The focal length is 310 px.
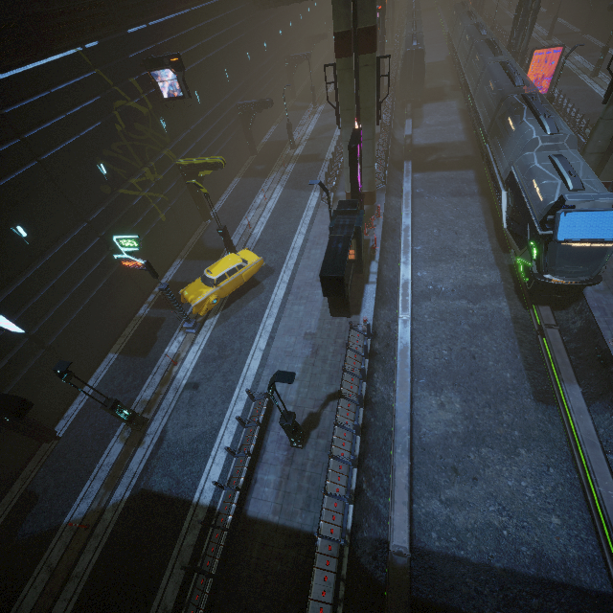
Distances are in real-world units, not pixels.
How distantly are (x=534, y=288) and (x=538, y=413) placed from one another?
19.1 ft

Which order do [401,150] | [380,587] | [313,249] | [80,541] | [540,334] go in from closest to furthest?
[380,587]
[80,541]
[540,334]
[313,249]
[401,150]

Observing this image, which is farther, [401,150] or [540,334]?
[401,150]

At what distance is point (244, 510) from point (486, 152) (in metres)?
27.4

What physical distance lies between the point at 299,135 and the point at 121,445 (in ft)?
111

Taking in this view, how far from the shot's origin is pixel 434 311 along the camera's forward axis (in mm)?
17203

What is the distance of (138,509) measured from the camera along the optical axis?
1202cm

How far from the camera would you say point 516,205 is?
53.9ft

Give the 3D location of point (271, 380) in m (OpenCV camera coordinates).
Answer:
(-1.00, 2.12, 8.74)

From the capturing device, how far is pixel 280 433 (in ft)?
42.8

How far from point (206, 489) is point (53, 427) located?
9092 mm

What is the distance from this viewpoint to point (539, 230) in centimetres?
1370

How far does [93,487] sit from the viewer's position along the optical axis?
12852mm

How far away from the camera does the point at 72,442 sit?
1437 centimetres

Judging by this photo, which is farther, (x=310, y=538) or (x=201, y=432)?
(x=201, y=432)

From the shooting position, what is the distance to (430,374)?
14.8 metres

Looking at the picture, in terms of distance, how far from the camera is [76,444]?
46.7 feet

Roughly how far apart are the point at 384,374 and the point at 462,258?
9956mm

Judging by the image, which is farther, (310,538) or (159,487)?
(159,487)

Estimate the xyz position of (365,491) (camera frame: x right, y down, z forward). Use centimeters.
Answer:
(224, 704, 1165)

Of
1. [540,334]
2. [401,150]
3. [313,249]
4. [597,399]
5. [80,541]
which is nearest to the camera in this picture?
[80,541]

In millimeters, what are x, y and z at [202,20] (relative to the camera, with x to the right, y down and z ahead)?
(-8175, -22490, 24109)

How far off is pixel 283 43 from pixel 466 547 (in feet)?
175
